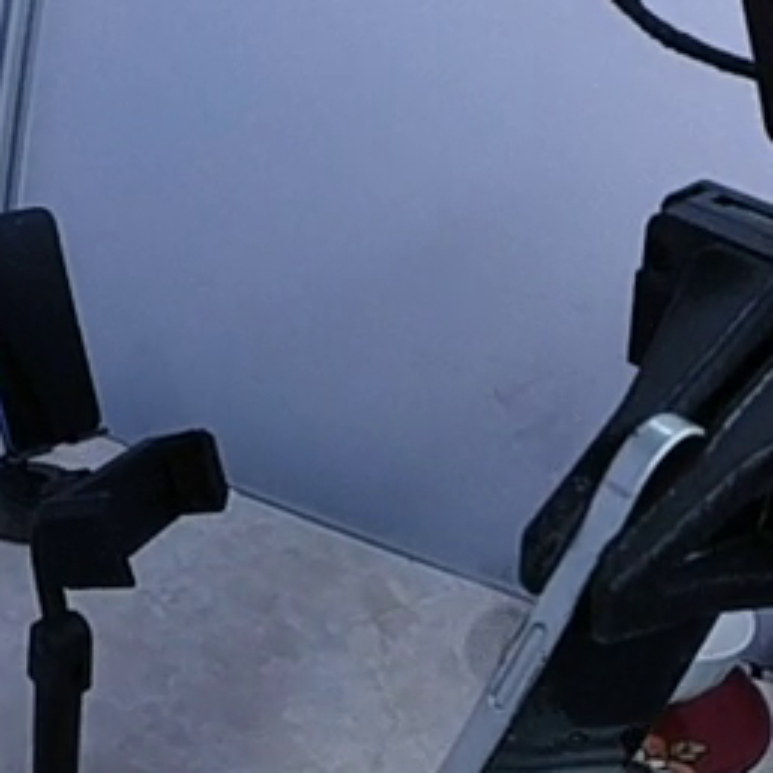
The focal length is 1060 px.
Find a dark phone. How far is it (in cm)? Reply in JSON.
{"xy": [25, 328], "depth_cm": 61.7}
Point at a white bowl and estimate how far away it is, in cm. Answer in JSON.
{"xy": [738, 642], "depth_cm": 55.7}
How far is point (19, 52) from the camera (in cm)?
79.2
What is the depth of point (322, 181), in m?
0.75
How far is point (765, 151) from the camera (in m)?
0.64
